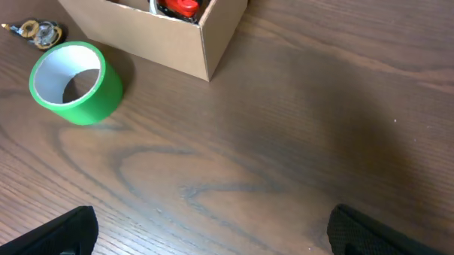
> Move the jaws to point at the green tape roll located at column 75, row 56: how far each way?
Left 17.1 cm, up 3.4 cm
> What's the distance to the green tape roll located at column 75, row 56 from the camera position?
30.3 cm
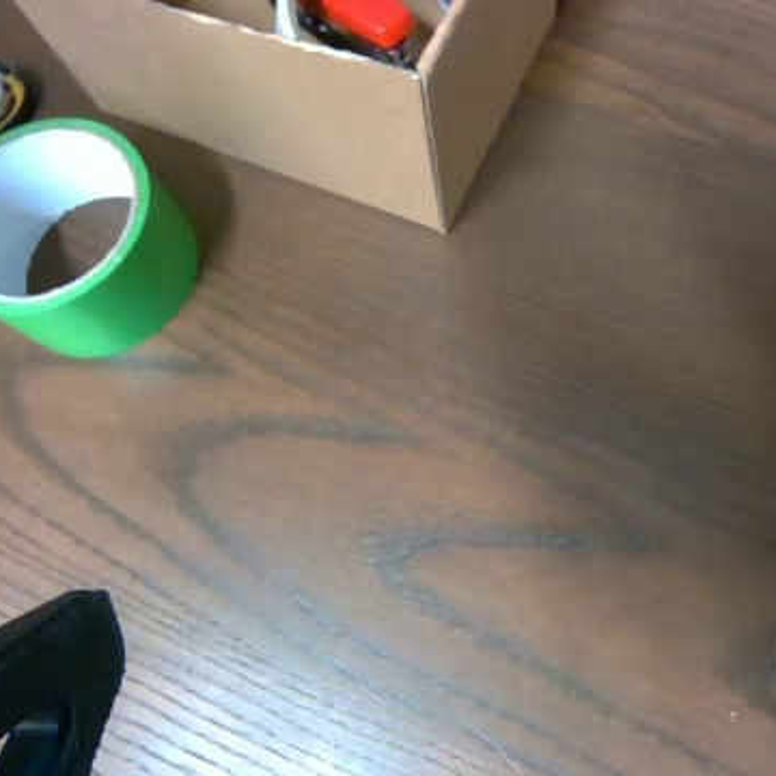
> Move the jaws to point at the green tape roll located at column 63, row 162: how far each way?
Left 17.0 cm, up 3.4 cm
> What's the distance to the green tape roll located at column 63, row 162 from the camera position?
30.4 cm
